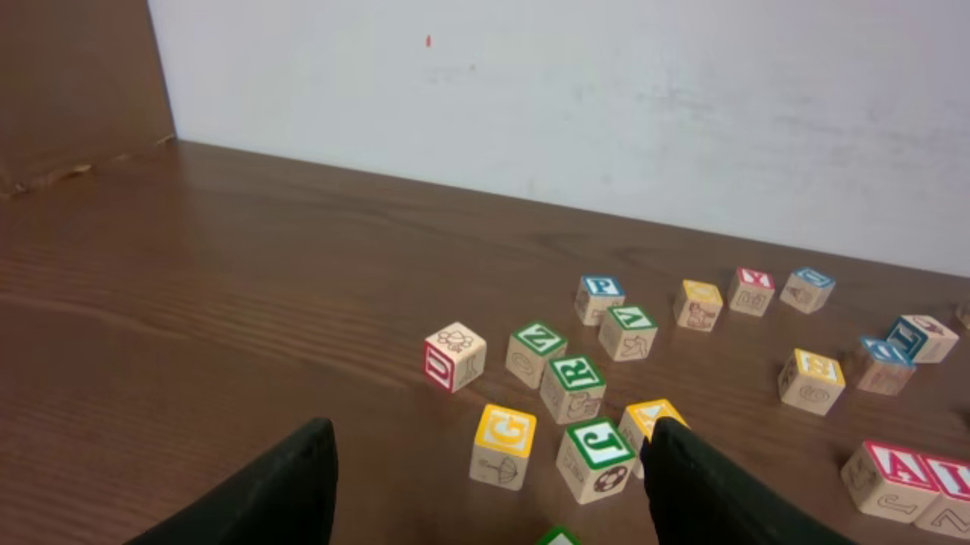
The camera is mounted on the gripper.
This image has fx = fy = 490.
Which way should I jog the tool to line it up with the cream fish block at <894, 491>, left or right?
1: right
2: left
1
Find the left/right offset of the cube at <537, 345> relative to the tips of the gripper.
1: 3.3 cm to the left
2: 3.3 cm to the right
2
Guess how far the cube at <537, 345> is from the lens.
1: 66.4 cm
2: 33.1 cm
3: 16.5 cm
2
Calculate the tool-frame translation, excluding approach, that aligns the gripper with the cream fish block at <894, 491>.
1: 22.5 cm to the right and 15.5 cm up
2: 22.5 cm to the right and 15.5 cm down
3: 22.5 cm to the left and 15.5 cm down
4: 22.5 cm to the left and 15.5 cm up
2
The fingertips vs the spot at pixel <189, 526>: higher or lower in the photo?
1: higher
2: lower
1
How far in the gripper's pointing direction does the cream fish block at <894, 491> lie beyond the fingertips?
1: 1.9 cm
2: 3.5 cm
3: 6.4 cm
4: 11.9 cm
4
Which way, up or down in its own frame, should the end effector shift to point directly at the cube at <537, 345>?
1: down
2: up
1
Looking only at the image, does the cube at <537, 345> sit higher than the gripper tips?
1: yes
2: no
1
